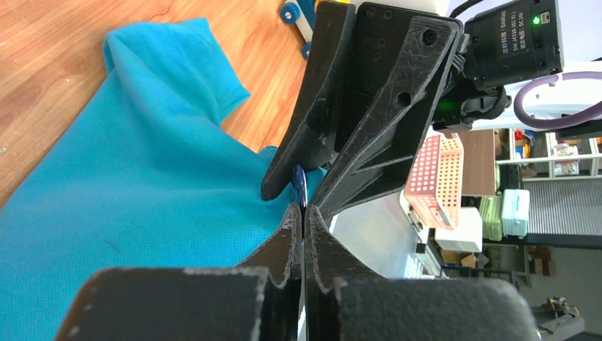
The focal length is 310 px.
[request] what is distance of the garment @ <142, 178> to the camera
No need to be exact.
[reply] 0.24 metres
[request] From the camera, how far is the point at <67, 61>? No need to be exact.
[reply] 0.24 metres
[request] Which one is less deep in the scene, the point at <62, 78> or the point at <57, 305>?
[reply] The point at <57, 305>
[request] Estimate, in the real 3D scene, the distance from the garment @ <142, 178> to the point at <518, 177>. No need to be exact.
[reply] 4.66 metres
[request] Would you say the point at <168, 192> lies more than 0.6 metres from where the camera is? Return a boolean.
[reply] False
